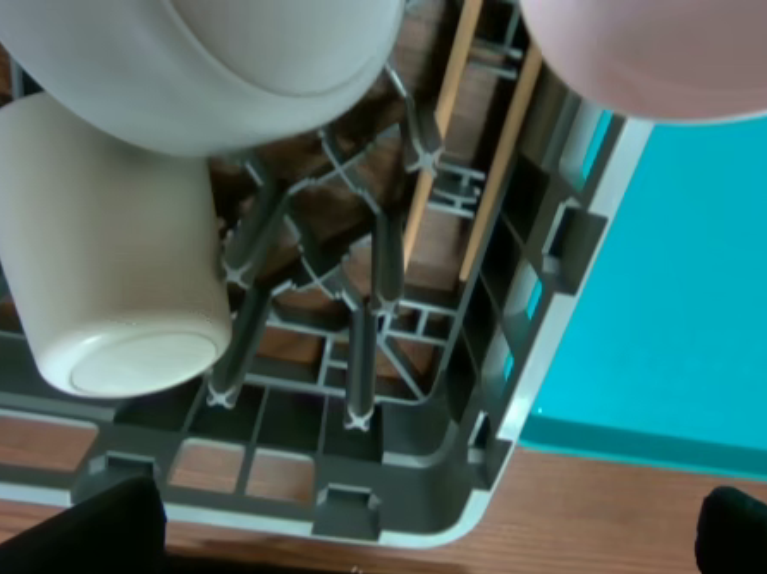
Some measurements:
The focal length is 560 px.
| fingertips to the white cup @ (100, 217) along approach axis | 3 inches. |
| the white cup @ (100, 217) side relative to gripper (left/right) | Left. |
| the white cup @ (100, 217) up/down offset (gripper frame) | Up: 1 inch. |
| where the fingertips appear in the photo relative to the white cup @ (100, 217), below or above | Below. |
